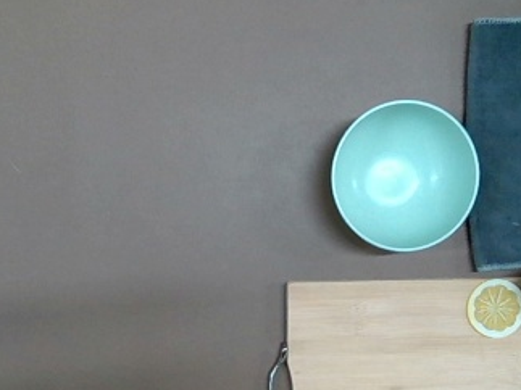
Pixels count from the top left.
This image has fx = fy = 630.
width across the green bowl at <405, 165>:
133 millimetres.
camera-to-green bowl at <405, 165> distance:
592 millimetres.
